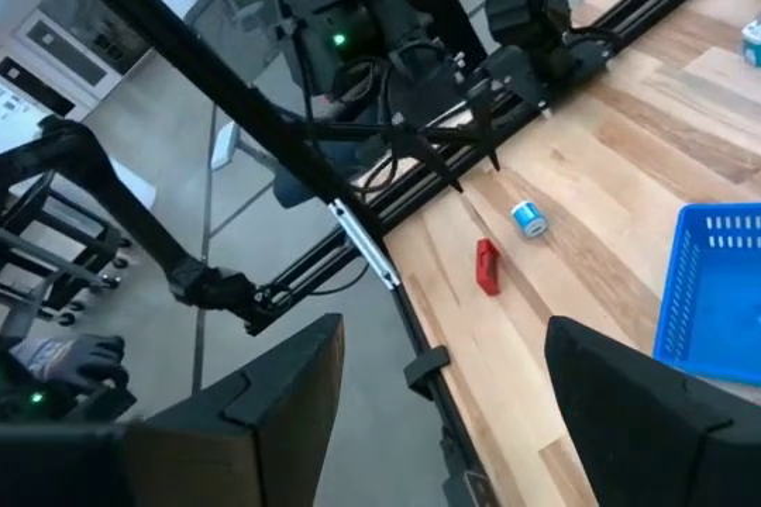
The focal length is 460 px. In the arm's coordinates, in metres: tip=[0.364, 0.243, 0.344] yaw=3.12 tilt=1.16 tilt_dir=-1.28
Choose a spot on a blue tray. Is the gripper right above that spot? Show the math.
Blue tray: pixel (756, 328)
Spot straight below the gripper: below the picture
Error right in the picture ≈ 0.097 m
Error up in the picture ≈ 0.143 m
Picture right, in the arm's axes = (cos(yaw), sin(yaw)) = (cos(3.12), sin(3.12)) = (-1.000, 0.022)
Picture up, in the arm's axes = (-sin(yaw), cos(yaw)) = (-0.022, -1.000)
Move = error right * picture right + error up * picture up = 0.097 * (-1.000, 0.022) + 0.143 * (-0.022, -1.000) = (-0.100, -0.141) m
Goal = tip + move = (0.364, 0.243) + (-0.100, -0.141) = (0.264, 0.102) m
Distance to move = sqrt((-0.100)^2 + (-0.141)^2) = 0.173 m
Lined up (within 0.02 m)? 0.173 >= 0.02, so no
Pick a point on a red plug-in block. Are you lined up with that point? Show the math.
Red plug-in block: pixel (485, 255)
Spot straight below the gripper: below the picture
Error right in the picture ≈ -0.116 m
Error up in the picture ≈ 0.300 m
Picture right, in the arm's axes = (cos(yaw), sin(yaw)) = (cos(3.12), sin(3.12)) = (-1.000, 0.022)
Picture up, in the arm's axes = (-sin(yaw), cos(yaw)) = (-0.022, -1.000)
Move = error right * picture right + error up * picture up = -0.116 * (-1.000, 0.022) + 0.300 * (-0.022, -1.000) = (0.109, -0.303) m
Goal = tip + move = (0.364, 0.243) + (0.109, -0.303) = (0.473, -0.060) m
Distance to move = sqrt(0.109^2 + (-0.303)^2) = 0.322 m
Lined up (within 0.02 m)? 0.322 >= 0.02, so no
